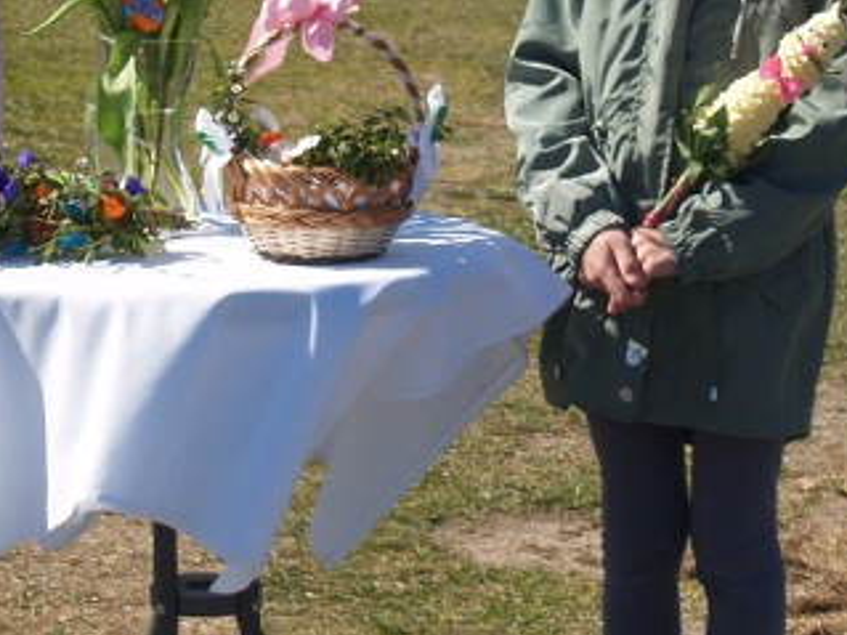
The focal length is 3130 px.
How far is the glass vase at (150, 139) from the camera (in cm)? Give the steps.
Edges: (185, 37), (183, 219)
Physical span ≈ 28.1 cm
Span in the image = √((185 - 183)² + (219 - 37)²) = 182 px
Distance = focal length · physical span / span in the image = 3130 · 28.1 / 182 = 483.3 cm
